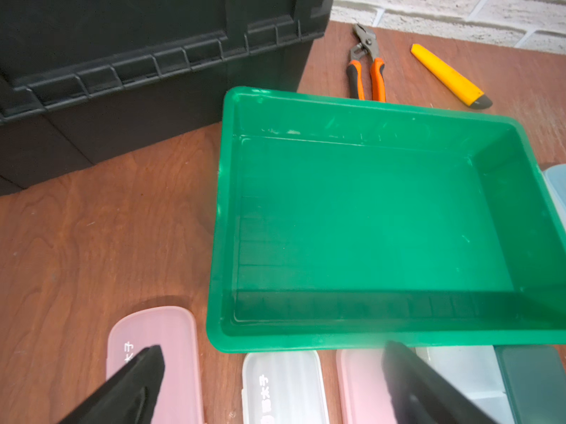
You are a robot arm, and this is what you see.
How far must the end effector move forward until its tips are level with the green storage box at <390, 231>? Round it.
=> About 19 cm.
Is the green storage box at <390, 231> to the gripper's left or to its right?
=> Right.
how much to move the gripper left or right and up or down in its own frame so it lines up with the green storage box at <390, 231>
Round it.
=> Right by 14 cm / down by 6 cm.
